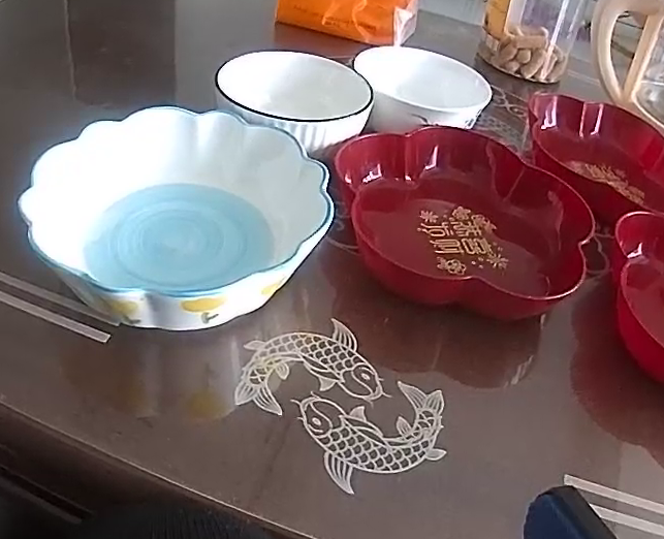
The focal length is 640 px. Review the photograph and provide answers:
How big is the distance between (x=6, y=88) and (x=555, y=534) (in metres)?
0.590

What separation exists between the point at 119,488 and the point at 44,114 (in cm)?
35.5

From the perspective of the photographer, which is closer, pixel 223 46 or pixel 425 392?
pixel 425 392

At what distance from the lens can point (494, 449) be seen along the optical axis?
0.316 metres

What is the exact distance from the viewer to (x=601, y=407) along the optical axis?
348mm

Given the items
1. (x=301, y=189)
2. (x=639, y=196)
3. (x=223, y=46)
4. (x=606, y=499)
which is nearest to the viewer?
(x=606, y=499)

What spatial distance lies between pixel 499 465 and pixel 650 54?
0.510 meters

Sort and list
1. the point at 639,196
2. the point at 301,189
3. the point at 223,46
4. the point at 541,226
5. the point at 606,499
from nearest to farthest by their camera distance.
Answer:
the point at 606,499 < the point at 301,189 < the point at 541,226 < the point at 639,196 < the point at 223,46

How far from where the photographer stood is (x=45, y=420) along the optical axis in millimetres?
287

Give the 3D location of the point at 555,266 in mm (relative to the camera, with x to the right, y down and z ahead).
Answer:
(151, -3, 412)

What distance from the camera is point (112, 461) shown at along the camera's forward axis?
0.279 metres

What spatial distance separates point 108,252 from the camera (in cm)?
36.6

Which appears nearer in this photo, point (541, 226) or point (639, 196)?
point (541, 226)

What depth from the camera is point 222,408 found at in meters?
0.311

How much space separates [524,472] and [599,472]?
0.047 meters

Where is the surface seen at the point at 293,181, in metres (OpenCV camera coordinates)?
(-0.023, -0.055, 0.397)

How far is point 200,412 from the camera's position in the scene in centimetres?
30.7

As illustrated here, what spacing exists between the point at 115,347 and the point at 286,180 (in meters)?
0.151

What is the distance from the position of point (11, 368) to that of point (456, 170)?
0.337 meters

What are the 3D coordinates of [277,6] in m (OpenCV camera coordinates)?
(-0.056, -0.300, 0.680)

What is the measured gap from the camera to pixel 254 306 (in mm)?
343

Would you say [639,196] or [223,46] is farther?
[223,46]

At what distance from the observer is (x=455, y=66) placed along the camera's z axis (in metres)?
0.533
